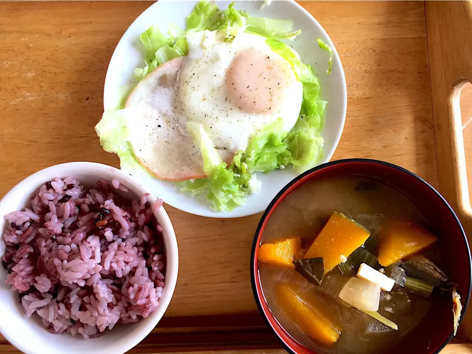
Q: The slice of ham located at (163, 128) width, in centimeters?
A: Roughly 8.3 cm.
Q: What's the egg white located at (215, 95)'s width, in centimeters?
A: The egg white located at (215, 95): about 9.4 cm.
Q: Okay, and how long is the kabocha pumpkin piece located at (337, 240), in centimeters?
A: It's about 4.3 cm long.
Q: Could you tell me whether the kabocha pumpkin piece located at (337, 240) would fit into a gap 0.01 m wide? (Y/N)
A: N.
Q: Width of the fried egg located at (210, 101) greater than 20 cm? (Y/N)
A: N.
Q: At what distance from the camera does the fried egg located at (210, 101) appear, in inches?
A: Somewhere near 18.5 in.
